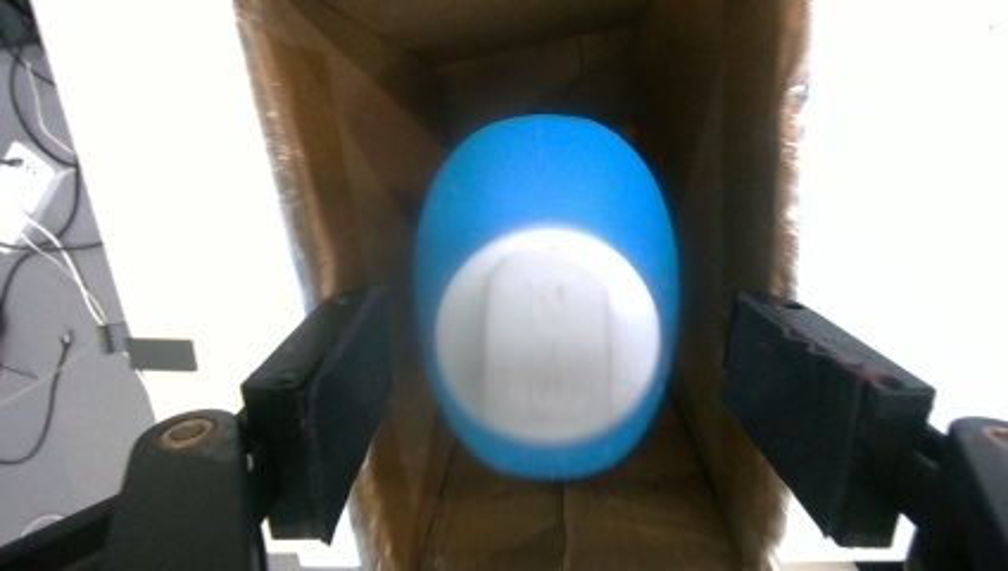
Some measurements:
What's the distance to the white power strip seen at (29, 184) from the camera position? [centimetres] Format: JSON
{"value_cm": 99.1}

